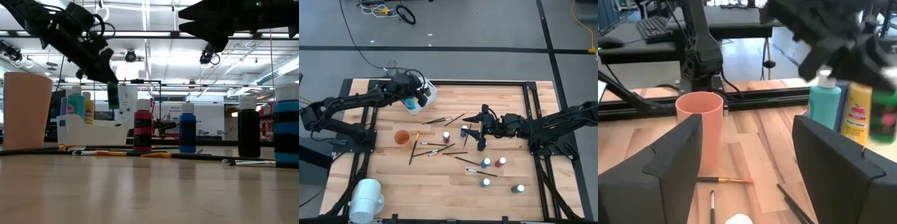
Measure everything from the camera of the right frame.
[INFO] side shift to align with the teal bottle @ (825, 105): right 0.15 m
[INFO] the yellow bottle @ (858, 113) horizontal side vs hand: right
